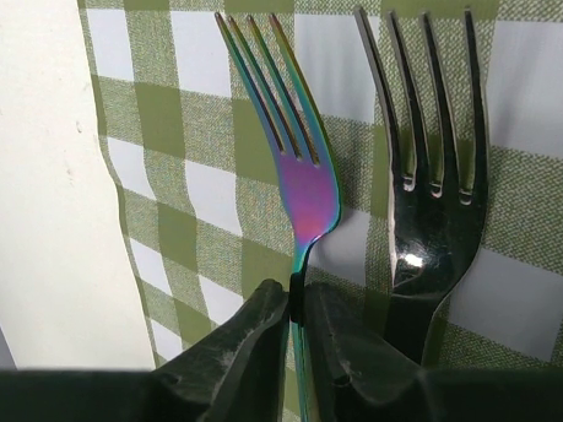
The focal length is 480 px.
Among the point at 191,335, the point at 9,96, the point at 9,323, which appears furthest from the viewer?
the point at 9,323

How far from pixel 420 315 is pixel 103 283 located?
20.3 cm

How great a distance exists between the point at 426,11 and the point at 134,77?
11.5 cm

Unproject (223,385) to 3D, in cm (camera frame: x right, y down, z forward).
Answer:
(-0.8, 2.5, 6.7)

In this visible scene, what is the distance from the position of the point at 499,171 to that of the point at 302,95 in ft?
0.160

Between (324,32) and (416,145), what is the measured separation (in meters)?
0.035

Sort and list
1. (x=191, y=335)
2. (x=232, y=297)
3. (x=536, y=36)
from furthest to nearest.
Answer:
1. (x=191, y=335)
2. (x=232, y=297)
3. (x=536, y=36)

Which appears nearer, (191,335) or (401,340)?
(401,340)

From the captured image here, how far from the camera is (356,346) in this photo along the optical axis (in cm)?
8.8

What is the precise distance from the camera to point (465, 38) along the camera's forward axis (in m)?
0.093

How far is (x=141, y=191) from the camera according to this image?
20.2cm

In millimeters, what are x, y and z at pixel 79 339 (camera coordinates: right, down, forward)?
(-143, 91, 343)

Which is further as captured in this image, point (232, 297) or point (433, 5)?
point (232, 297)

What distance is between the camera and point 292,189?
13.3cm

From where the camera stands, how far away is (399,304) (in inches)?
4.85

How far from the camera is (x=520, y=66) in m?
0.088

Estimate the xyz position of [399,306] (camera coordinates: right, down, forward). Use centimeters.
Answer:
(3.1, 2.5, 12.3)

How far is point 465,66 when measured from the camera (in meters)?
0.095

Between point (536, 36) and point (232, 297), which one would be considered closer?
point (536, 36)

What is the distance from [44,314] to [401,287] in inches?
13.40

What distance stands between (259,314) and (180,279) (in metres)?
0.104

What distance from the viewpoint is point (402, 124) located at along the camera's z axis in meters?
0.109

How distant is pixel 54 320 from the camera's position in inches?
14.41
